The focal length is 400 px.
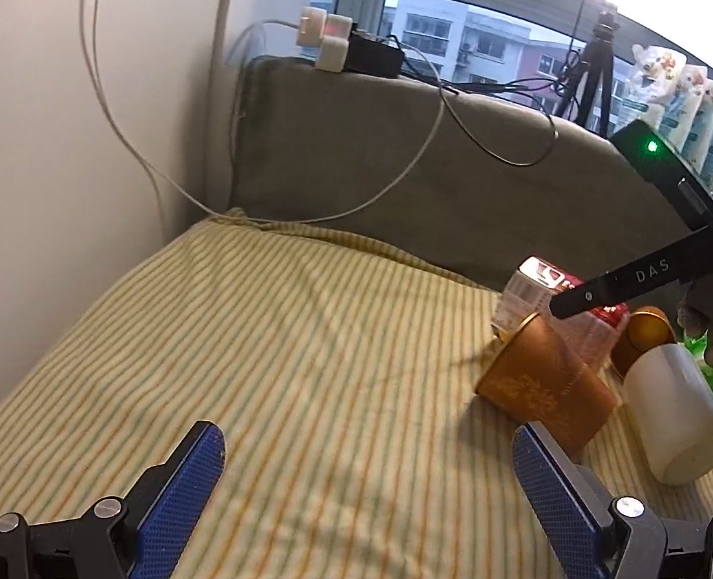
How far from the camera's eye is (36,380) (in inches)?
7.99

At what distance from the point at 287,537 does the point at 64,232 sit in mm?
299

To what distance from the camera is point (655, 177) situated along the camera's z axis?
0.609 feet

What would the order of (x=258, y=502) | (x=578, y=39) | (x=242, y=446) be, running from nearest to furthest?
1. (x=258, y=502)
2. (x=242, y=446)
3. (x=578, y=39)

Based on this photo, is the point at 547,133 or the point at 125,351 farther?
the point at 547,133

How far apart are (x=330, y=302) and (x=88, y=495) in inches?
9.52

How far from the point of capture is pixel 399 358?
29.6 centimetres

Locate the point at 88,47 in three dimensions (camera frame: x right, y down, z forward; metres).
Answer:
(-0.222, -0.205, 0.227)

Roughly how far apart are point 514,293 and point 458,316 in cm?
7.2

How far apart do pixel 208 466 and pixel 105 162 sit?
1.092 feet

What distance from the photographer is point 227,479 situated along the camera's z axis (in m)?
0.184

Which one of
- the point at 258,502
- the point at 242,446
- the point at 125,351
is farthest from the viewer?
the point at 125,351

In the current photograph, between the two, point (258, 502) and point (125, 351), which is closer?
point (258, 502)

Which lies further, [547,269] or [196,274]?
[196,274]

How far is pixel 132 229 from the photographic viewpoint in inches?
14.85

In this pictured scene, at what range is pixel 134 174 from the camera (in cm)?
35.6

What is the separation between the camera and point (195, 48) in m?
0.377

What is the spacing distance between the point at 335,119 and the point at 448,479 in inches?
14.85

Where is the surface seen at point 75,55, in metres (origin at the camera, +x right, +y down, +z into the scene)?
(-0.226, -0.193, 0.219)

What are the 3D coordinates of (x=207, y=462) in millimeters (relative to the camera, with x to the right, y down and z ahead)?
(-41, 46, 96)

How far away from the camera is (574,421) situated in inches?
8.28

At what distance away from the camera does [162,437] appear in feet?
0.644

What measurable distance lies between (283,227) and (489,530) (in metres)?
0.391
